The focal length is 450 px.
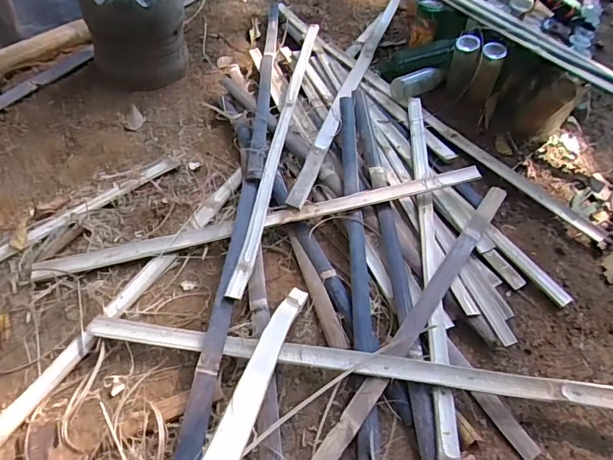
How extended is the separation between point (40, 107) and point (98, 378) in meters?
0.751

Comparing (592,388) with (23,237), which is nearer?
(592,388)

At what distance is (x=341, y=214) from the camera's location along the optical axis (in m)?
0.932

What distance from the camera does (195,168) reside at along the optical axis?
3.357 ft

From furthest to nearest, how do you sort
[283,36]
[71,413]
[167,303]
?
[283,36], [167,303], [71,413]

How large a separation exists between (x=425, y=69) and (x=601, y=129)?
55.0 centimetres

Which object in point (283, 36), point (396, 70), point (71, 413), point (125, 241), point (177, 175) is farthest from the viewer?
point (283, 36)

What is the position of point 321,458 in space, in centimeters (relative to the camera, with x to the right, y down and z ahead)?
(2.0, 32.0, 63.4)

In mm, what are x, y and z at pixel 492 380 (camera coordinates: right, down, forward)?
(293, 236, 712)

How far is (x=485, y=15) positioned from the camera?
1219 millimetres

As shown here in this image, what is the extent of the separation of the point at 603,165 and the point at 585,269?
1.306ft

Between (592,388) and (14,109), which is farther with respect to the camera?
(14,109)

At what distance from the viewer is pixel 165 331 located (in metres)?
0.725

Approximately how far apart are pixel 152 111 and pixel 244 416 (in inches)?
35.68

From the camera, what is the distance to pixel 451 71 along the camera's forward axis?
3.908 feet

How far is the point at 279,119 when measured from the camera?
1106mm

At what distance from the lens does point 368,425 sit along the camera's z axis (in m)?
0.678

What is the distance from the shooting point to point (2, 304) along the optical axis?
0.783 metres

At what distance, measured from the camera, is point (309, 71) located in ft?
4.041

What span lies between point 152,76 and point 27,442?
0.881m

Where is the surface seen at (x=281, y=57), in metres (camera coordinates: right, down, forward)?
(-0.073, -0.496, 1.297)

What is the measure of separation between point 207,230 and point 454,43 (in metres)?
0.789

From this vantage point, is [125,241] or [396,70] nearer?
[125,241]
